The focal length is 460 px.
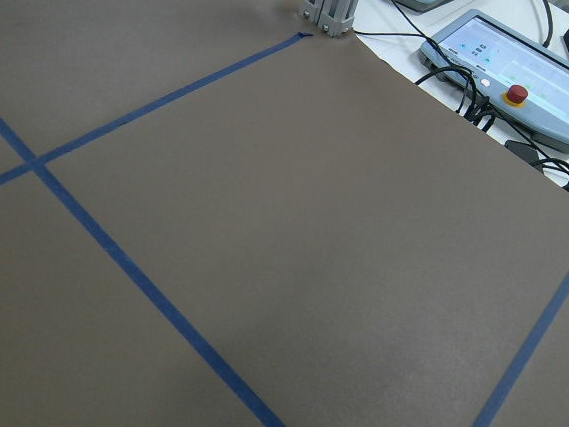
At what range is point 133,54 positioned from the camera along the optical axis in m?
0.50

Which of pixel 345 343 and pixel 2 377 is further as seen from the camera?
pixel 345 343

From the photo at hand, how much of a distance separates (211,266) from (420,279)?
0.585ft

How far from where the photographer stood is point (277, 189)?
426 mm

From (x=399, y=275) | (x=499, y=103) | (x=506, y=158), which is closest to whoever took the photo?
(x=399, y=275)

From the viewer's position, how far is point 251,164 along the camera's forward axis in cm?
43.7

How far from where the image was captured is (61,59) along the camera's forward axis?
473mm

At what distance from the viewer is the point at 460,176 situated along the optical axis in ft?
1.58

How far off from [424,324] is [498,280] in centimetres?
9.3

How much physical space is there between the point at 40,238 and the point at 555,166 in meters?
0.67

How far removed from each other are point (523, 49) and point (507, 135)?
8.95 inches

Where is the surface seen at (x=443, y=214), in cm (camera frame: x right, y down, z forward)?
(15.4, 0.1, 44.6)

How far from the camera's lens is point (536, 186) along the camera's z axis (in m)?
0.49

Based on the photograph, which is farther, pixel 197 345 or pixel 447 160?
pixel 447 160

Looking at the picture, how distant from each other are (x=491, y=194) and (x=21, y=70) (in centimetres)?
48.5

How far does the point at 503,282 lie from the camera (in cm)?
41.1

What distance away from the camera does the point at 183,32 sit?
0.54m

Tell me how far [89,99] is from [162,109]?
2.69 inches

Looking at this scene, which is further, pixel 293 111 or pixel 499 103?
pixel 499 103

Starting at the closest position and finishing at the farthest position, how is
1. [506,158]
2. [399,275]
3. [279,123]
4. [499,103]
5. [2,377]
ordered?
[2,377] → [399,275] → [279,123] → [506,158] → [499,103]

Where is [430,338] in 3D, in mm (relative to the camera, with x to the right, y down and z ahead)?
(116, 100, 366)

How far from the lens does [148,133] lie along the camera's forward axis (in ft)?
1.43

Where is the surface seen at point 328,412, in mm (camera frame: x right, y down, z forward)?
(30, 138, 319)
